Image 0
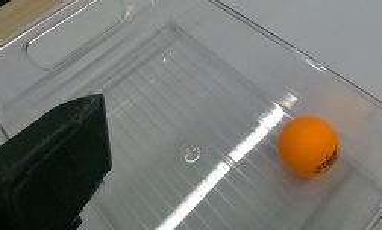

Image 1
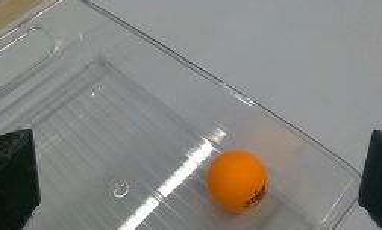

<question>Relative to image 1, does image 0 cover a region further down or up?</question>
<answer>down</answer>
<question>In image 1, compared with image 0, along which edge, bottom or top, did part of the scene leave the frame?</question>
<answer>bottom</answer>
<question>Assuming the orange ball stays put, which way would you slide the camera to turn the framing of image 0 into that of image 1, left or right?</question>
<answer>right</answer>
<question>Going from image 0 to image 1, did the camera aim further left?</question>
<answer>no</answer>
